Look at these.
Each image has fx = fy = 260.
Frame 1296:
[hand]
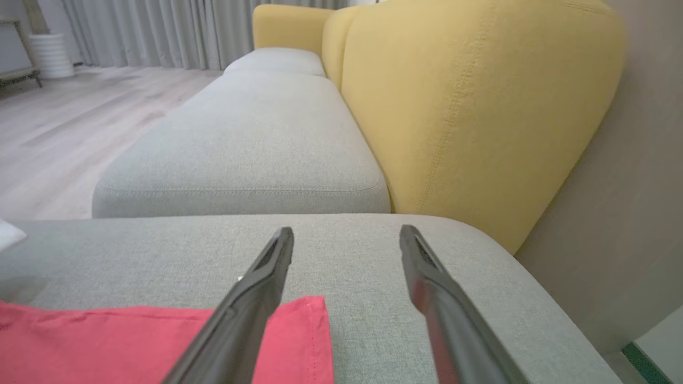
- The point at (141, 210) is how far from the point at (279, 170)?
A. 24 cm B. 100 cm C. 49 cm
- A.
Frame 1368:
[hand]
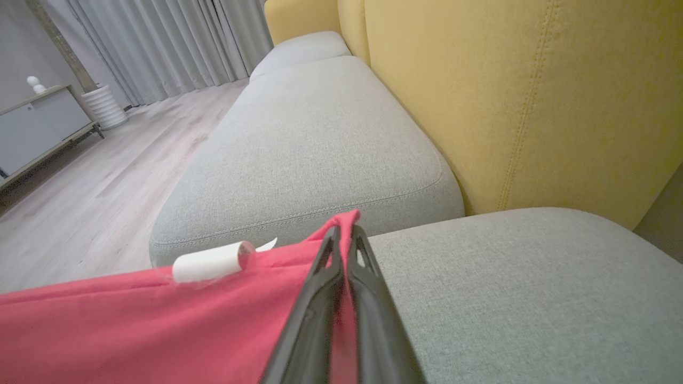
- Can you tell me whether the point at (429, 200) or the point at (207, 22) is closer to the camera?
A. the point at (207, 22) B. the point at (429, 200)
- B.
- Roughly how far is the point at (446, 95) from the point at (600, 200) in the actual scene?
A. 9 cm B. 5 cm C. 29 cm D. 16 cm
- C.
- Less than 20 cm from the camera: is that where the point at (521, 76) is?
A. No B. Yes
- A.
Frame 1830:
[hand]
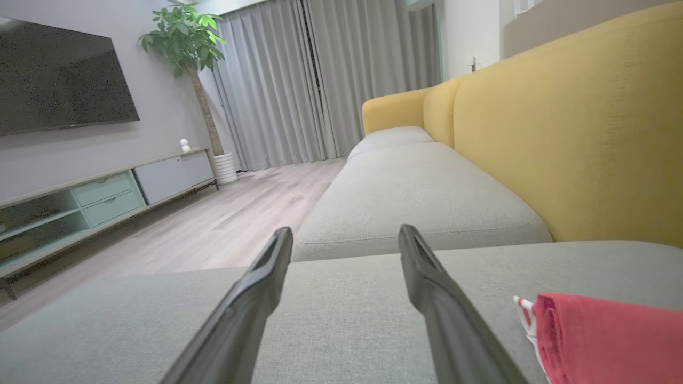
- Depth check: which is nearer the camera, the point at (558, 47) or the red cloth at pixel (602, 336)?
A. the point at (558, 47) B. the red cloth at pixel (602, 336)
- B.
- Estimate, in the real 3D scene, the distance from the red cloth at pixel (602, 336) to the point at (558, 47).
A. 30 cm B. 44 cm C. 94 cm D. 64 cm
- D.
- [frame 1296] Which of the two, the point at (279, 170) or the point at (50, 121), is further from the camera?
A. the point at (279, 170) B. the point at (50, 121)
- B.
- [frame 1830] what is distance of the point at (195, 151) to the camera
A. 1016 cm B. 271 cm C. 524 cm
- B.
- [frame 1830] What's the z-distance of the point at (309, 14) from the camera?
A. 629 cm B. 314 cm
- B.
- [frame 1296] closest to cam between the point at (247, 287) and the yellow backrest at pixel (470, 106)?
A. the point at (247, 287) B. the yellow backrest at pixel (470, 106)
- A.
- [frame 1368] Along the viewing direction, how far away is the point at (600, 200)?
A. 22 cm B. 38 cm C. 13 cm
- B.
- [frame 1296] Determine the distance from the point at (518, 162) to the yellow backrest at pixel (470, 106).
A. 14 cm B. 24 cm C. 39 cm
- A.
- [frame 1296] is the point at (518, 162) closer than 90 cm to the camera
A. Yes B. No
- A.
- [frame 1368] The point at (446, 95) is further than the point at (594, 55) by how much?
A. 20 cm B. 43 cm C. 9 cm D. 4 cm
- A.
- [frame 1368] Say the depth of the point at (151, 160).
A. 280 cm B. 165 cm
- B.
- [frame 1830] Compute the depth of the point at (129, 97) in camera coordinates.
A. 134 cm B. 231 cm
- B.
